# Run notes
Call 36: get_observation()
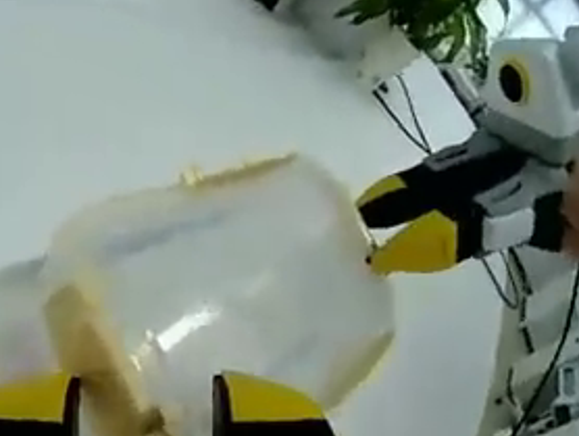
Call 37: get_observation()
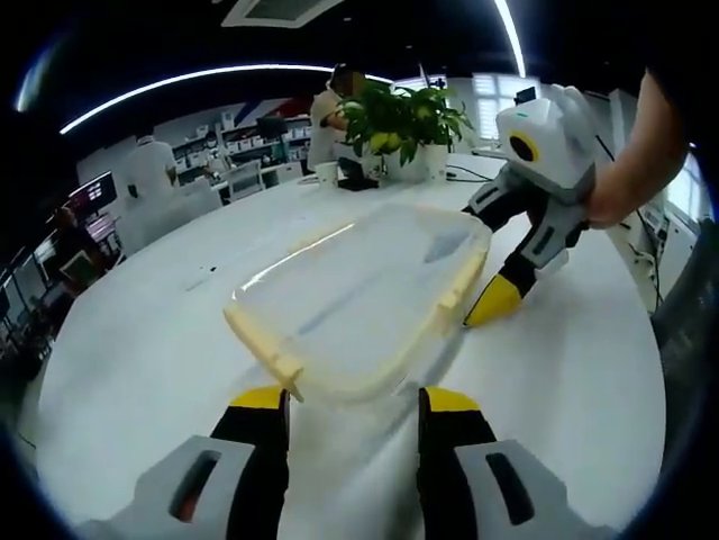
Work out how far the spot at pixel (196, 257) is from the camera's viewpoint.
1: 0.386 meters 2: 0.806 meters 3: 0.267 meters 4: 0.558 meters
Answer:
1
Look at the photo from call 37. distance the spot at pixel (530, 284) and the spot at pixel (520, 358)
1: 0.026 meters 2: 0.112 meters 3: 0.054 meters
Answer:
3
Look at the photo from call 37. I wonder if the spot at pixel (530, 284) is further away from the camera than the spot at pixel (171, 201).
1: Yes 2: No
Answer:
2
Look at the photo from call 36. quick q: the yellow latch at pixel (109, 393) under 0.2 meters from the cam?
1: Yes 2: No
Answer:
1
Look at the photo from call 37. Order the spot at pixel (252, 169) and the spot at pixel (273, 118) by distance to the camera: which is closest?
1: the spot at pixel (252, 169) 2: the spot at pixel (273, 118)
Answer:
1
